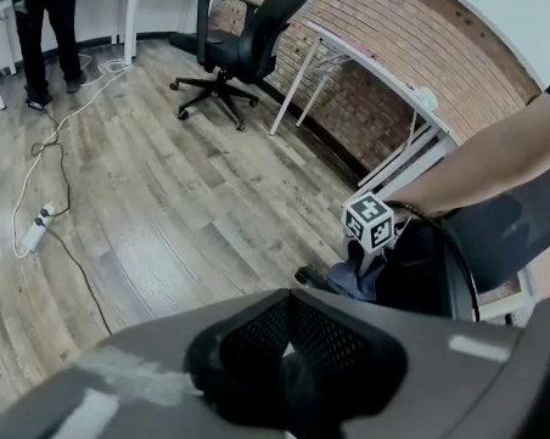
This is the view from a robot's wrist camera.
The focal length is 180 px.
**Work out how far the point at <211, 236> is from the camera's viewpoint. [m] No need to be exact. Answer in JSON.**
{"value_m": 0.75}

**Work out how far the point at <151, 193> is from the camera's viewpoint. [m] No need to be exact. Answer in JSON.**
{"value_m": 0.72}

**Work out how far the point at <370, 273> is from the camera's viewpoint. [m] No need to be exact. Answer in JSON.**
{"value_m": 0.39}

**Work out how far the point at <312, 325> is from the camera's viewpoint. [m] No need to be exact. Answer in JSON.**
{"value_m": 0.09}

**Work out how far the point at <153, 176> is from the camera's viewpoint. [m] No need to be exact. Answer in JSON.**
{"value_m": 0.75}

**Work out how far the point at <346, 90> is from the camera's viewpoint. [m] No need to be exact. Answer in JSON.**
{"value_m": 1.09}

